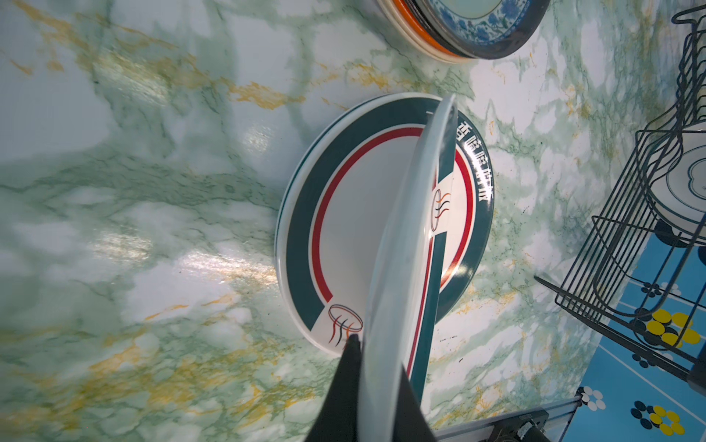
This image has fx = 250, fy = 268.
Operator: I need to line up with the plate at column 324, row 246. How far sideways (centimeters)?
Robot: 2.5 centimeters left
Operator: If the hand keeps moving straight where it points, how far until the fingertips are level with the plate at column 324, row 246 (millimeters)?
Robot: about 64 millimeters
